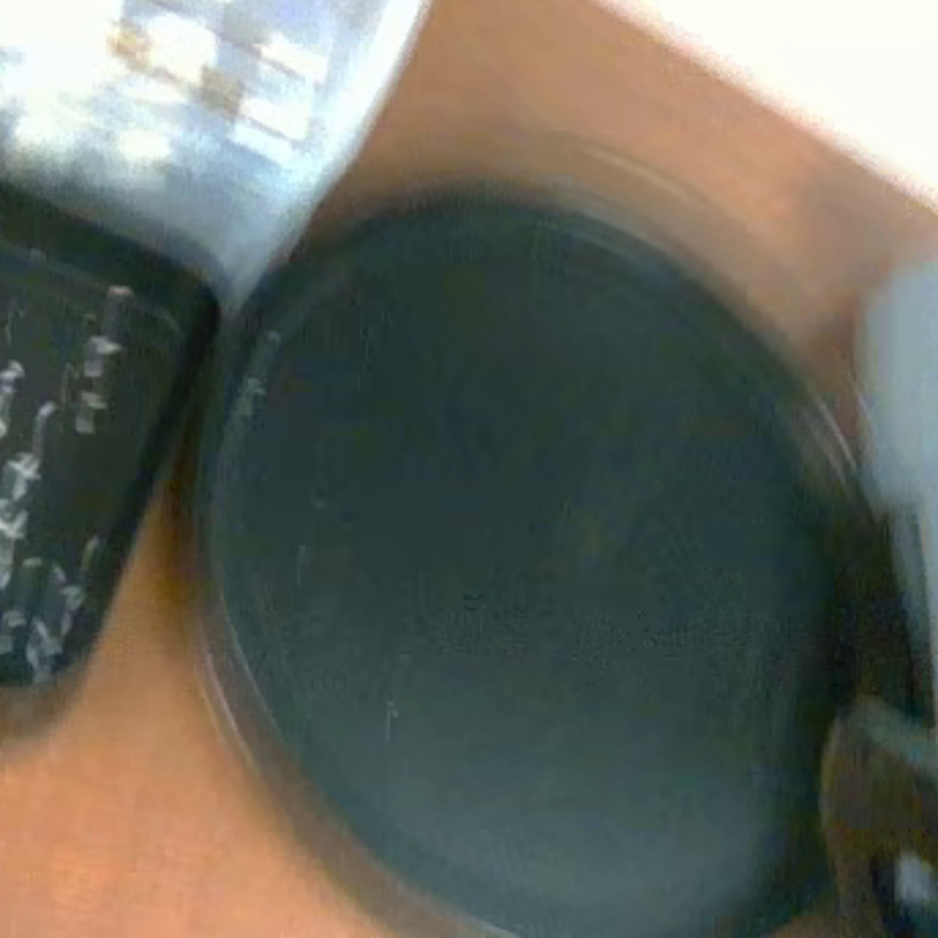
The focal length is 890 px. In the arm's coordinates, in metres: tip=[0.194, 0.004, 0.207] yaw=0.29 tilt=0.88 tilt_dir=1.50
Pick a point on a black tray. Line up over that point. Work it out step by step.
Black tray: at (66, 282)
Spot straight below the gripper: (129, 765)
Gap right in the picture ≈ -0.040 m
Gap up in the picture ≈ 0.170 m
Picture right, in the arm's axes = (cos(yaw), sin(yaw)) = (cos(0.29), sin(0.29)) = (0.958, 0.286)
Picture up, in the arm's axes = (-sin(yaw), cos(yaw)) = (-0.286, 0.958)
Move = gap right × picture right + gap up × picture up = -0.040 × (0.958, 0.286) + 0.170 × (-0.286, 0.958) = (-0.087, 0.151) m
New position = tip + move = (0.194, 0.004) + (-0.087, 0.151) = (0.107, 0.155) m
Length of the move = √((-0.087)² + 0.151²) = 0.174 m
Lined up before the move (within 0.02 m)? 0.174 ≥ 0.02, so no
